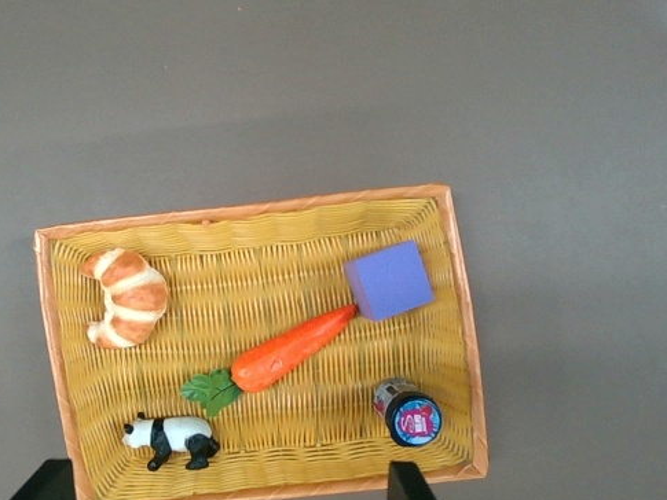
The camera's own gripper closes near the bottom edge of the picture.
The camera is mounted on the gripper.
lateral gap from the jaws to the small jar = Right by 14.2 cm.
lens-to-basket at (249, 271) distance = 56.0 cm.
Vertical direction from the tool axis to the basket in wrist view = Up.
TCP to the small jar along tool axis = 30.8 cm.
